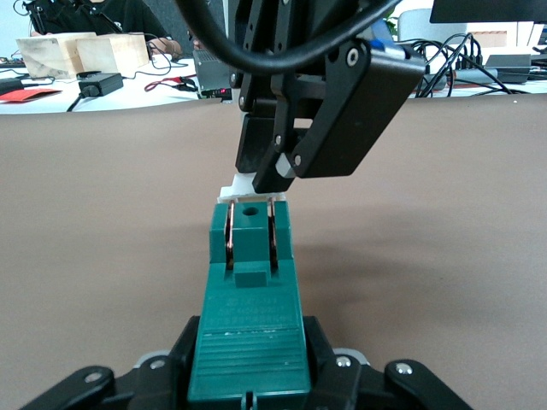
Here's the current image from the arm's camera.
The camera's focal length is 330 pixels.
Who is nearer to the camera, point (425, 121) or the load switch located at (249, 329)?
load switch located at (249, 329)
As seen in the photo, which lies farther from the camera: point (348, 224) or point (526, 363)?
point (348, 224)
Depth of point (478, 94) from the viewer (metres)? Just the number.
0.586
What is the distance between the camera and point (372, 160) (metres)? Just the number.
0.341
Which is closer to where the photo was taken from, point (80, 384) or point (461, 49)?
point (80, 384)
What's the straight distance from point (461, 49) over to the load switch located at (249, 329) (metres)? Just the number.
0.698
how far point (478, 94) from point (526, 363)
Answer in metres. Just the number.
0.574
